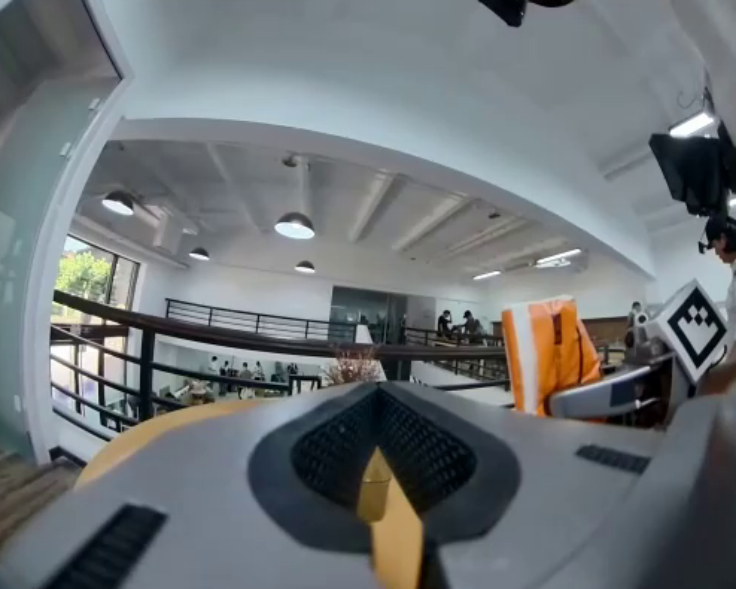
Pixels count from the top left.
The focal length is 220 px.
Prompt: Depth estimate for the surface at <176, 202>, please. Report lengths in m. Just the number.
Response: 3.74

Prompt: I'd like the distance from the camera to the surface at <407, 70>. Report lengths in m. Just the number.
Response: 1.31

Prompt: distance from the surface at <215, 222> to the surface at <364, 267>, in m? Just the number.
Response: 4.22

Prompt: Tell which is farther away: the surface at <516, 376> or the surface at <373, 309>.
Response: surface at <373, 309>

